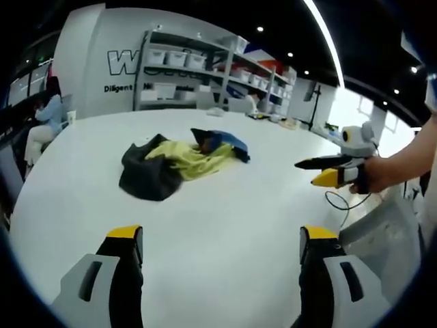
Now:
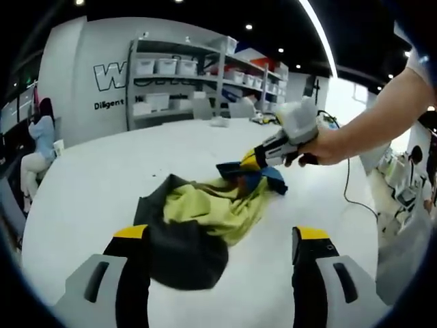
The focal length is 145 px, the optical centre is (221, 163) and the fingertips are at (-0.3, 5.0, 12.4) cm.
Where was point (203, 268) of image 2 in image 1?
[158, 185]
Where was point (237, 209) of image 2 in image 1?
[198, 158]
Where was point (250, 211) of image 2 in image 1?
[209, 161]
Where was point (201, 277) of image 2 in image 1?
[155, 190]
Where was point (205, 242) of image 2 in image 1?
[165, 169]
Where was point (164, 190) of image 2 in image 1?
[150, 143]
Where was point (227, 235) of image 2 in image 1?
[184, 171]
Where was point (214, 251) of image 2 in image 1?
[170, 176]
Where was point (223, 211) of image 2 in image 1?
[183, 151]
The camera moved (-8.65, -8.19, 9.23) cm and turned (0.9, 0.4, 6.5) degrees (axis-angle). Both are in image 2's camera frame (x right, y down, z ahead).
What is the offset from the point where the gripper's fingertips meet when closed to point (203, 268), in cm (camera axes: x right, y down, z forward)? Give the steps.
In image 1: (158, 185)
Lens distortion: too large to triangulate
Estimated depth: about 14.6 cm
Right of the camera: about -2.3 cm
Down from the camera: about 13.3 cm
From the fingertips = (right, down, depth) - fingertips = (-2.3, 13.3, 14.6) - (-0.3, 5.0, 12.4) = (-2.0, 8.3, 2.2) cm
Between the fingers? no
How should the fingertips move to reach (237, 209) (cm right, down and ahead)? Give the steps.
In image 1: (198, 158)
Lens distortion: small
With the camera's turn undone = (198, 158) rotated by (-0.9, -0.4, -6.5) degrees = (197, 163)
Disparity in y = 163 - 209 = -46 px
Pixels from centre = 163 - 163 = 0 px
Depth = (focal length * move down - pixels from centre * move ahead) / disparity = (145 * (-8.19) - 0 * 9.23) / (-46) = (-1187.55 - 0) / (-46) = -1187.55 / (-46) = 25.8 cm
Right of the camera: about 3.1 cm
Down from the camera: about 8.6 cm
From the fingertips = (right, down, depth) - fingertips = (3.1, 8.6, 25.8) - (-0.3, 5.0, 12.4) = (3.4, 3.6, 13.4) cm
Between the fingers? no
